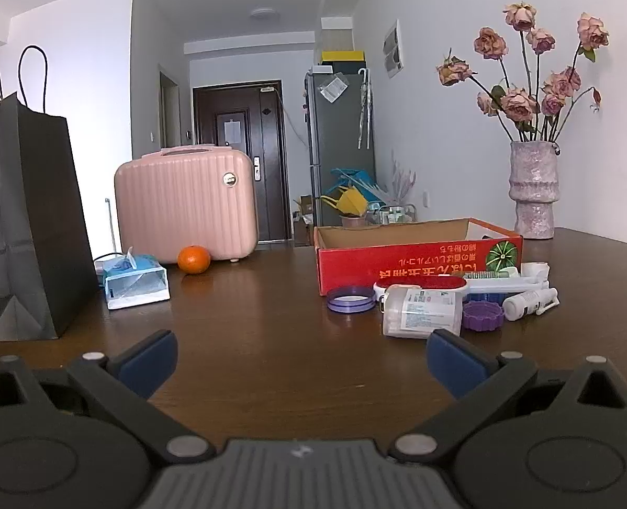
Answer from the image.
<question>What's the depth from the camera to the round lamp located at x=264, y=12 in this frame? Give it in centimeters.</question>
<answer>The round lamp located at x=264, y=12 sits about 364.6 cm away.</answer>
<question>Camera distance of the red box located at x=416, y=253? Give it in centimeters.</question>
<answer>Its depth is about 55.9 cm.</answer>
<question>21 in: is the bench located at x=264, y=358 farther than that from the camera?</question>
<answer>no</answer>
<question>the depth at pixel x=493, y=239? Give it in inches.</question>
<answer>Roughly 21.9 in from the viewpoint.</answer>
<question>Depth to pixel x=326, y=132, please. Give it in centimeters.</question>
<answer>Roughly 332.5 cm.</answer>
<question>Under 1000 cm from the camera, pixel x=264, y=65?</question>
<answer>yes</answer>
